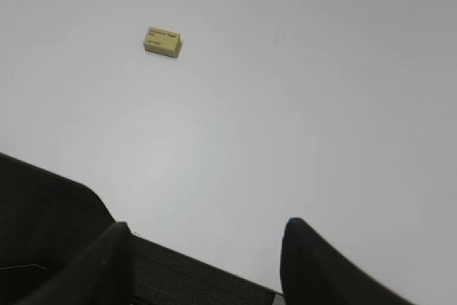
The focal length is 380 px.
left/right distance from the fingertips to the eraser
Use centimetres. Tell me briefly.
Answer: 4.1cm left.
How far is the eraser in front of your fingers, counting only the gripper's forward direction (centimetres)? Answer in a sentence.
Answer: That'd be 28.2cm.
